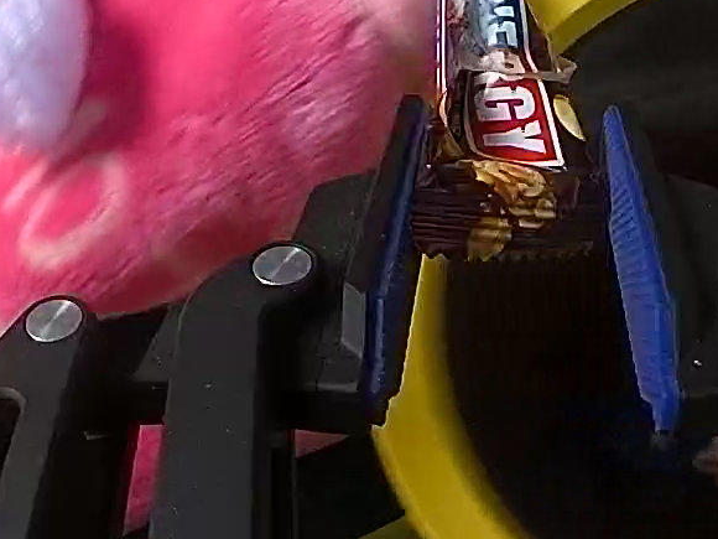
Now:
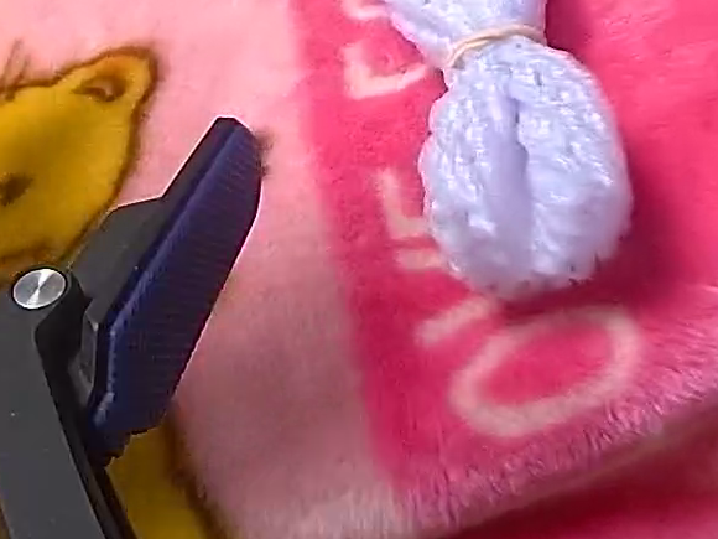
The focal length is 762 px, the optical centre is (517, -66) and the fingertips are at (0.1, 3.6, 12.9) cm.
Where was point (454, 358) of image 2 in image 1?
[22, 216]
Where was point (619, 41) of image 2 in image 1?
out of view
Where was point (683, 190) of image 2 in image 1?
[162, 48]
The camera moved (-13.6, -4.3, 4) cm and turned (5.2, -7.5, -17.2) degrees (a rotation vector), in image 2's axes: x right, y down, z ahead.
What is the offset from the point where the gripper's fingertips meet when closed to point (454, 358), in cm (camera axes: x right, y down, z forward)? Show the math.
In image 1: (22, 216)
Lens distortion: too large to triangulate
Depth by eye ≈ 16.3 cm
Right of the camera ≈ -1.5 cm
Down from the camera ≈ 10.2 cm
Offset = (right, down, depth) - fingertips = (-1.5, 10.2, 16.3) - (0.1, 3.6, 12.9) = (-1.6, 6.6, 3.4) cm
Would the fingertips close on that exact spot? no
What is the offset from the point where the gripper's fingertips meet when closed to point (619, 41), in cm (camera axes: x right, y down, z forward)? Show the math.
In image 1: out of view, so can't triangulate
Depth by eye ≈ 23.6 cm
Right of the camera = (x - centre x) × depth / focal length = (619 - 517) × 23.6 / 762 = 3.2 cm
Down from the camera = (y - centre y) × depth / focal length = (41 - (-66)) × 23.6 / 762 = 3.3 cm
Offset = (right, down, depth) - fingertips = (3.2, 3.3, 23.6) - (0.1, 3.6, 12.9) = (3.1, -0.3, 10.7) cm
Would the fingertips close on that exact spot? no
